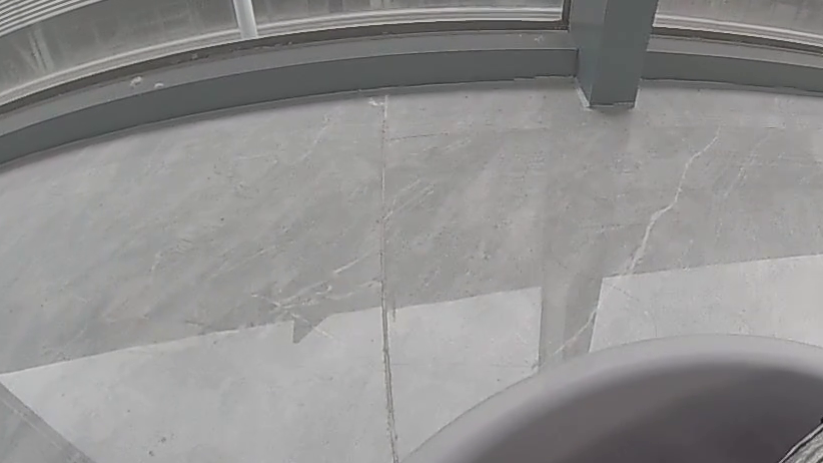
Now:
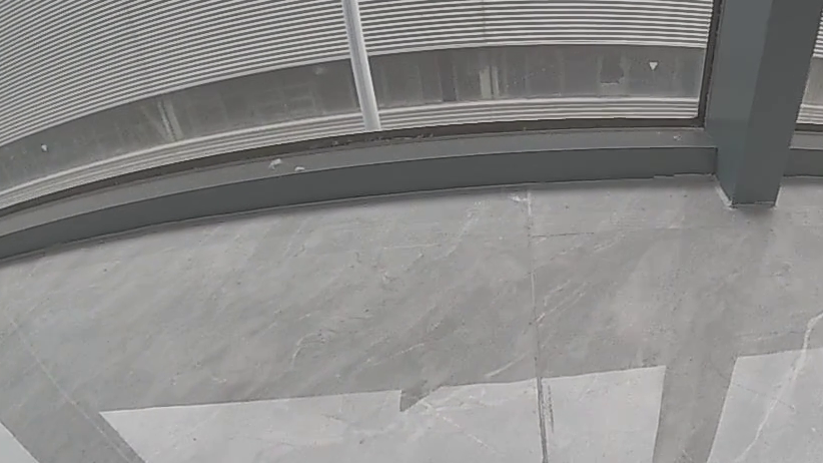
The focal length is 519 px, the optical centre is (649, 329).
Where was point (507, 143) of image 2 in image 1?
[365, 48]
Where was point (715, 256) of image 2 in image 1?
[566, 154]
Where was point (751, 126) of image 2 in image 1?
[606, 29]
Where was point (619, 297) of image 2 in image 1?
[466, 194]
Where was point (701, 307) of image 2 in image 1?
[546, 202]
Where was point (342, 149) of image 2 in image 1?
[203, 62]
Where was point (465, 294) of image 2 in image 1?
[316, 197]
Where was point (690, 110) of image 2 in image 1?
[556, 15]
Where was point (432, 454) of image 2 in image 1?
[280, 348]
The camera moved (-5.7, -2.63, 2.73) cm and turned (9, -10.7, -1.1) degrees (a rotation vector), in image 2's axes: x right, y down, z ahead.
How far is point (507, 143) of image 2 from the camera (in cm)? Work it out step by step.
Same point in image 1: (365, 48)
Lens distortion: too large to triangulate
Depth by eye ~ 65.9 cm
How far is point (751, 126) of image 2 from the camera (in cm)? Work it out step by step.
Same point in image 1: (606, 29)
Lens distortion: too large to triangulate
Depth by eye ~ 60.5 cm
